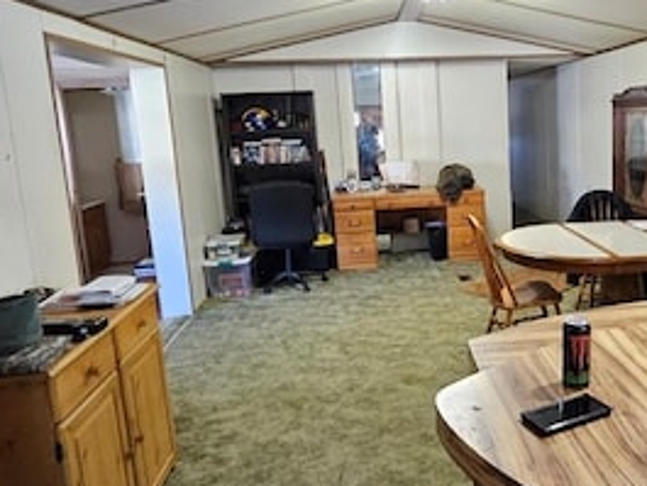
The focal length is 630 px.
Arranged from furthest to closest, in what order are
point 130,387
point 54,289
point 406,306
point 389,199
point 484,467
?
point 389,199
point 406,306
point 54,289
point 130,387
point 484,467

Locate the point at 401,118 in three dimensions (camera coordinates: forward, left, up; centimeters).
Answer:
(637, -83, 128)

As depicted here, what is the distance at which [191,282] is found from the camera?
523 centimetres

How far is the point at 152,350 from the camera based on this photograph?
9.12 ft

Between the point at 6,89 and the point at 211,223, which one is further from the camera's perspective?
the point at 211,223

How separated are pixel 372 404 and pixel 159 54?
305 centimetres

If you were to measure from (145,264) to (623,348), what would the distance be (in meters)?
5.01

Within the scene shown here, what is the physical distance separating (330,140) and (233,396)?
3492 millimetres

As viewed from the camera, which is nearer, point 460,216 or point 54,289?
point 54,289

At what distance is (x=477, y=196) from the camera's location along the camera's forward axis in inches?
235

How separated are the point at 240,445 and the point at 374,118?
4.13 meters

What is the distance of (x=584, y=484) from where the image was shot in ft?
3.15

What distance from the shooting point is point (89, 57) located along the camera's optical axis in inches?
158

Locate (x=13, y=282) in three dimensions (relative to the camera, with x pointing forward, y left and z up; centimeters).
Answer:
(277, 113, -14)

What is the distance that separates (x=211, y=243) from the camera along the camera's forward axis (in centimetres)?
563

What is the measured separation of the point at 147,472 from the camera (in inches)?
103

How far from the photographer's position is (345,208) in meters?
5.99

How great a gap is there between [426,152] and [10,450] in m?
5.06

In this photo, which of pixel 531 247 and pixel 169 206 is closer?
pixel 531 247

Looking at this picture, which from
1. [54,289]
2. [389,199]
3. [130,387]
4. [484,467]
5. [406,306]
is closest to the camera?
[484,467]

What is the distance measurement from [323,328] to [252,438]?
149 cm

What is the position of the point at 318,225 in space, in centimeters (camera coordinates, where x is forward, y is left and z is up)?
(589, -1, 16)

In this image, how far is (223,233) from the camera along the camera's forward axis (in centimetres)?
620
